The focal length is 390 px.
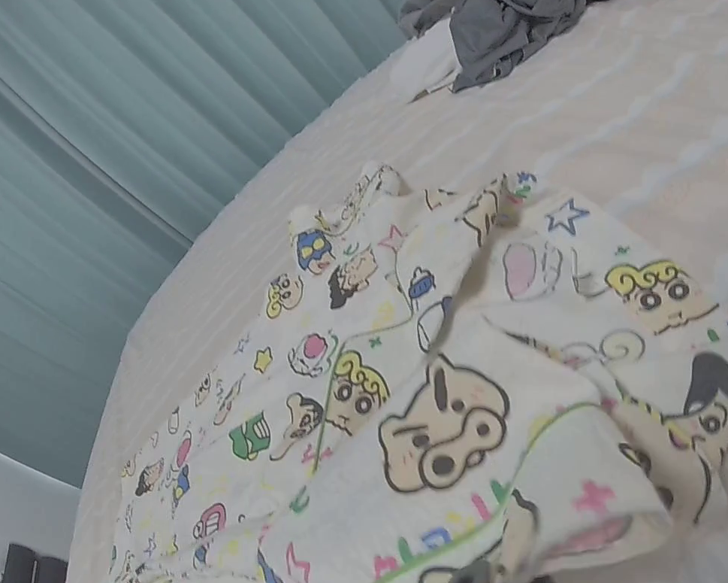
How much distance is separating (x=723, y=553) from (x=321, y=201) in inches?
21.57

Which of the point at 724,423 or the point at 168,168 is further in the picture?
the point at 168,168

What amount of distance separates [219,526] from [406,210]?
259 mm

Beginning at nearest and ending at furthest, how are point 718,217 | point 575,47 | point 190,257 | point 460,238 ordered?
point 718,217
point 460,238
point 575,47
point 190,257

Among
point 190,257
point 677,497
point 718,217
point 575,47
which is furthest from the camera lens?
point 190,257

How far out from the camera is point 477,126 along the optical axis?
36.5 centimetres

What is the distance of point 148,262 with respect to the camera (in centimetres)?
162.5

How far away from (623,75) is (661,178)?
0.16 m

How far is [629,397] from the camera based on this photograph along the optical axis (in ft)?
0.36

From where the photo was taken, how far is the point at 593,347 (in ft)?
0.43

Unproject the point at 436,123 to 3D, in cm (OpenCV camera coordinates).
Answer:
(7.5, -19.8, 44.6)

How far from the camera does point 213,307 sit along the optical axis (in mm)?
636

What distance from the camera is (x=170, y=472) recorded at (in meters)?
0.39

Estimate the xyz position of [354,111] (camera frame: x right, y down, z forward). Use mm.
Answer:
(-36, -395, 863)

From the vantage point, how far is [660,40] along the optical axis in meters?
0.26

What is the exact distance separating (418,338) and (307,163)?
0.68 meters

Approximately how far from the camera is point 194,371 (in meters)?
0.52

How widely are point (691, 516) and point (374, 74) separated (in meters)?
1.24

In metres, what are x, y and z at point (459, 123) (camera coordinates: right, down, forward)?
(0.093, -0.181, 0.402)

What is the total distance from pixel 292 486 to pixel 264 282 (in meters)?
0.33

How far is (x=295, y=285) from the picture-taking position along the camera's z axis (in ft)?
1.22

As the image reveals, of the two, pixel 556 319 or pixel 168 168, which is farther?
pixel 168 168

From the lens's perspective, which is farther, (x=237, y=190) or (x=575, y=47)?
(x=237, y=190)
